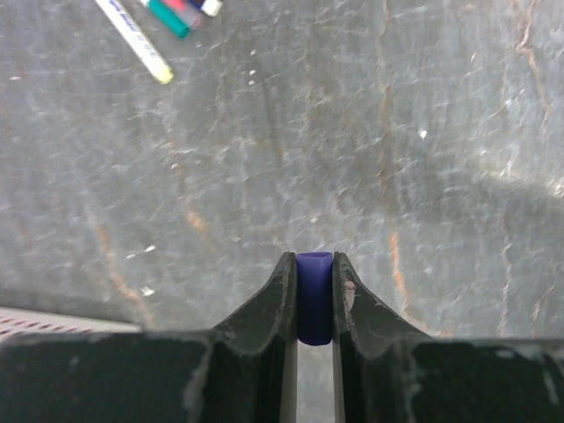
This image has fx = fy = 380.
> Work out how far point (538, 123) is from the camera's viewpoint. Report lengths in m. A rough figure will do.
Close to 0.24 m.
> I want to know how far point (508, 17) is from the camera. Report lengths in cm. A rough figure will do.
23 cm from the camera.
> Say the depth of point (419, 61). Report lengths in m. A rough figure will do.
Maybe 0.25 m.
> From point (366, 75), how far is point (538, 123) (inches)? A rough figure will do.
Just about 5 in.
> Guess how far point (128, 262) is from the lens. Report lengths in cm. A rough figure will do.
Estimated at 37 cm.
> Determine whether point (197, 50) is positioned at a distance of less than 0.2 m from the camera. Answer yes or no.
no
